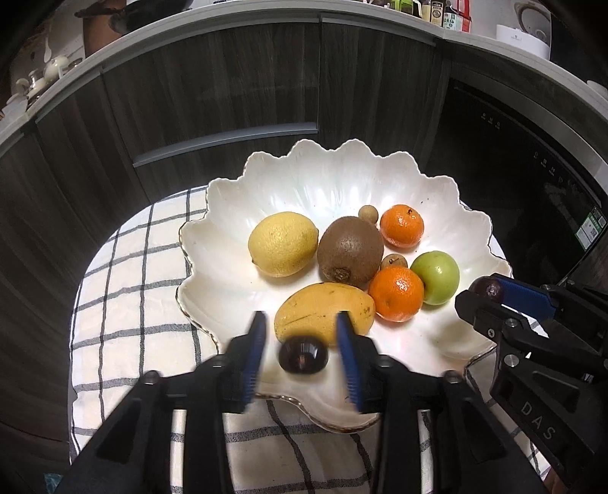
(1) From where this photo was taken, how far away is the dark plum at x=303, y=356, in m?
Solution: 0.123
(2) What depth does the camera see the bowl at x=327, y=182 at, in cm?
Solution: 27.3
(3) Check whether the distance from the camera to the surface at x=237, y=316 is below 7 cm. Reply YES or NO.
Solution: NO
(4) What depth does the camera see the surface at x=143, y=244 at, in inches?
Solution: 10.1
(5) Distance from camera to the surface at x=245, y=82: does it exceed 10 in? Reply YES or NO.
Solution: YES
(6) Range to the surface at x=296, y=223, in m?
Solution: 0.189
